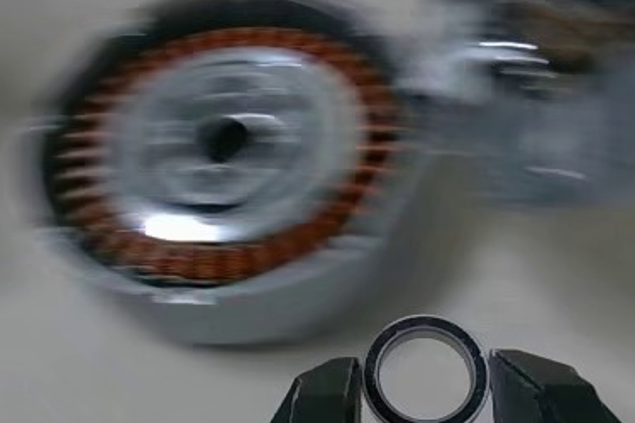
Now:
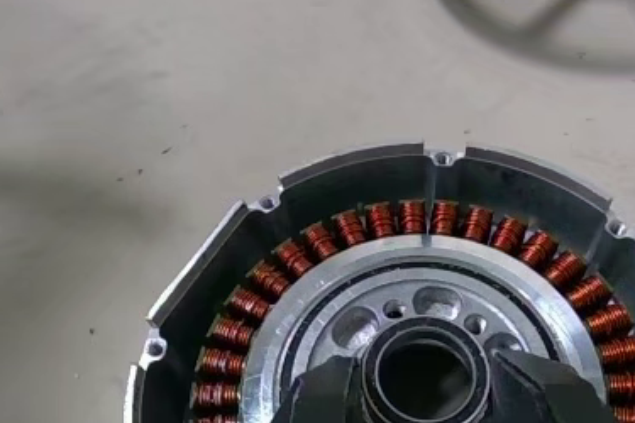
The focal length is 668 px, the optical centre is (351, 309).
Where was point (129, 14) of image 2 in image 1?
out of view
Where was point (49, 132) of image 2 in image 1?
out of view
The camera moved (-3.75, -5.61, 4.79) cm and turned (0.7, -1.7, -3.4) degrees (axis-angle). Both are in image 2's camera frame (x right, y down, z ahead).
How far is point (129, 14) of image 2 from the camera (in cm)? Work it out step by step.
Same point in image 1: out of view, so can't triangulate
Depth by eye ≈ 18.9 cm
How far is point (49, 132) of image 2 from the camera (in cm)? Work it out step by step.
Same point in image 1: out of view, so can't triangulate
Depth by eye ≈ 17.1 cm
